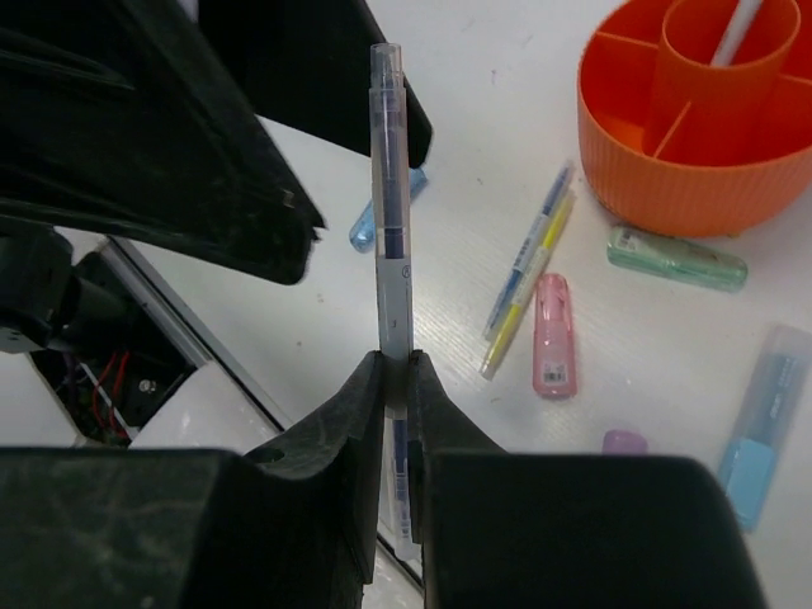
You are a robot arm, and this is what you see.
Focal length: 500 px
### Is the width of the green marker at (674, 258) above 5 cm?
No.

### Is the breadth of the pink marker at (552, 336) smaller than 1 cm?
No.

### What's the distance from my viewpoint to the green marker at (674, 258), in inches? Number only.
12.7

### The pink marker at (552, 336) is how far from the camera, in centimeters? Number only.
32.5

